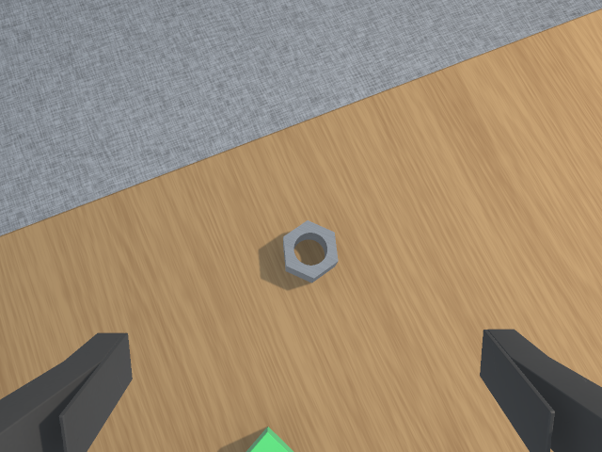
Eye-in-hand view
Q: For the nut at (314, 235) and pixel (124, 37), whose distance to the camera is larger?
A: That's pixel (124, 37).
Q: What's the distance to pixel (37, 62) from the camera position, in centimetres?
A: Approximately 137.8 centimetres.
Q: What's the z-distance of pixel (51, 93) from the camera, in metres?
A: The camera is 1.354 metres from pixel (51, 93).
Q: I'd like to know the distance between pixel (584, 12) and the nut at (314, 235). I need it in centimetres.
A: roughly 157.7 centimetres
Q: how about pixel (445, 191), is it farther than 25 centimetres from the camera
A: Yes.
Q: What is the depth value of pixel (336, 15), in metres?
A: Roughly 1.473 metres.
